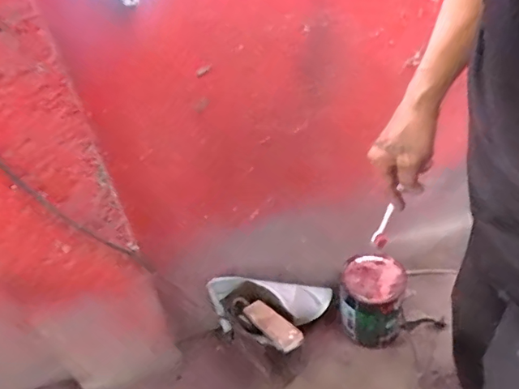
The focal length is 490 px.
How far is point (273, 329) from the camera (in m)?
1.052
